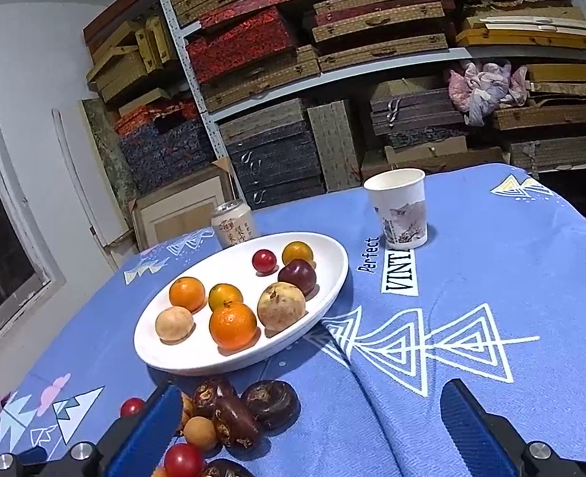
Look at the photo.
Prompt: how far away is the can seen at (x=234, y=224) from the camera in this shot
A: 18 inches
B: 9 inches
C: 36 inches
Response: A

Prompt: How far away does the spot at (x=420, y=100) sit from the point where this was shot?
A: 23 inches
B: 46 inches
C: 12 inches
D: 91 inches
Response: B

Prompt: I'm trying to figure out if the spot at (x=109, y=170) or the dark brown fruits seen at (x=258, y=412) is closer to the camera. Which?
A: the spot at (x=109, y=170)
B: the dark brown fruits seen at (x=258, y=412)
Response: B

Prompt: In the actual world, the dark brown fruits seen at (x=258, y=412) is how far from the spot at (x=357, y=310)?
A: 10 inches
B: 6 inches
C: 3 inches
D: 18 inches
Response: B

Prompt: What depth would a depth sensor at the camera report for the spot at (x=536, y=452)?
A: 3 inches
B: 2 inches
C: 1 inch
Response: B

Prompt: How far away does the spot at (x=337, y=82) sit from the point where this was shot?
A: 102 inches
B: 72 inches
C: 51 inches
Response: C

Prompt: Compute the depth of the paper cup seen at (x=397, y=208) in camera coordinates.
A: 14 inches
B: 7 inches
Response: A

